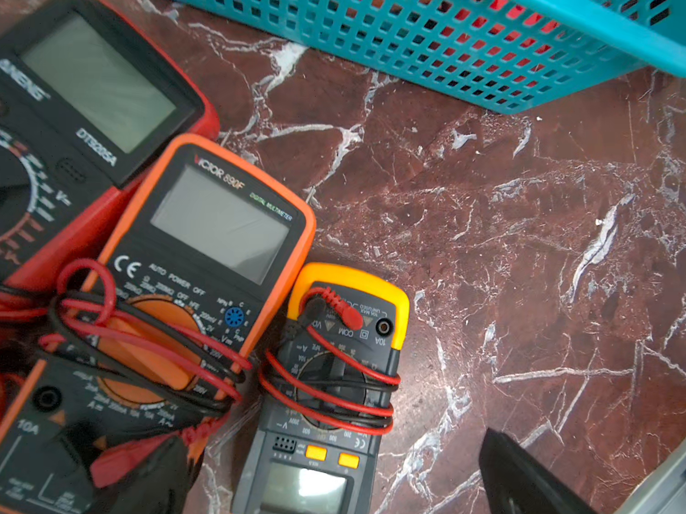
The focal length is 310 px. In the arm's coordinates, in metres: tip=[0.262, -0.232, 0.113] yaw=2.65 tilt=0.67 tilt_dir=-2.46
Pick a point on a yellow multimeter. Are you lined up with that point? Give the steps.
Yellow multimeter: at (326, 403)
Spot straight below the gripper: (303, 401)
Offset right in the image ≈ 0.011 m
Offset up in the image ≈ -0.001 m
Image right, in the arm's axes = (cos(yaw), sin(yaw)) = (cos(2.65), sin(2.65)) = (-0.882, 0.472)
Image up, in the arm's axes = (-sin(yaw), cos(yaw)) = (-0.472, -0.882)
Move = offset right × image right + offset up × image up = 0.011 × (-0.882, 0.472) + (-0.001) × (-0.472, -0.882) = (-0.009, 0.006) m
New position = tip + move = (0.262, -0.232) + (-0.009, 0.006) = (0.253, -0.226) m
Distance to move = √((-0.009)² + 0.006²) = 0.011 m
Lined up (within 0.02 m)? 0.011 < 0.02, so yes
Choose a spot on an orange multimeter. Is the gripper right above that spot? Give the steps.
Orange multimeter: at (191, 284)
Spot straight below the gripper: (303, 401)
Offset right in the image ≈ -0.052 m
Offset up in the image ≈ 0.053 m
Image right, in the arm's axes = (cos(yaw), sin(yaw)) = (cos(2.65), sin(2.65)) = (-0.882, 0.472)
Image up, in the arm's axes = (-sin(yaw), cos(yaw)) = (-0.472, -0.882)
Move = offset right × image right + offset up × image up = -0.052 × (-0.882, 0.472) + 0.053 × (-0.472, -0.882) = (0.021, -0.071) m
New position = tip + move = (0.262, -0.232) + (0.021, -0.071) = (0.283, -0.303) m
Distance to move = √(0.021² + (-0.071)²) = 0.074 m
Lined up (within 0.02 m)? 0.074 ≥ 0.02, so no
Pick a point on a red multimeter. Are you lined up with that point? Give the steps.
Red multimeter: at (17, 165)
Spot straight below the gripper: (303, 401)
Offset right in the image ≈ -0.127 m
Offset up in the image ≈ 0.101 m
Image right, in the arm's axes = (cos(yaw), sin(yaw)) = (cos(2.65), sin(2.65)) = (-0.882, 0.472)
Image up, in the arm's axes = (-sin(yaw), cos(yaw)) = (-0.472, -0.882)
Move = offset right × image right + offset up × image up = -0.127 × (-0.882, 0.472) + 0.101 × (-0.472, -0.882) = (0.064, -0.149) m
New position = tip + move = (0.262, -0.232) + (0.064, -0.149) = (0.326, -0.381) m
Distance to move = √(0.064² + (-0.149)²) = 0.162 m
Lined up (within 0.02 m)? 0.162 ≥ 0.02, so no
